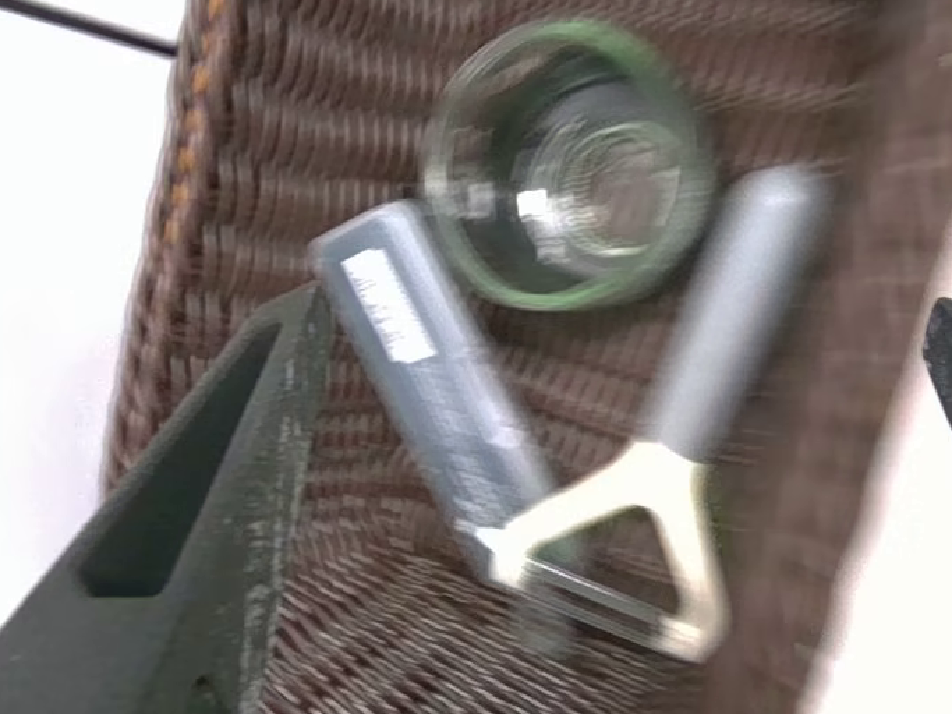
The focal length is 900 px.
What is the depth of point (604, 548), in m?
0.29
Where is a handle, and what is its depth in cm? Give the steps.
Location: (767, 230)
Edges: (667, 447), (797, 166)
Apparent size = √((797 − 667)² + (447 − 166)²) = 310 px
Real size ≈ 8.7 cm
Distance = focal length × real size / apparent size = 900 × 8.7 / 310 = 25.3 cm
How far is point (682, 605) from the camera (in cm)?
27.9
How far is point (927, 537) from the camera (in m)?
0.26
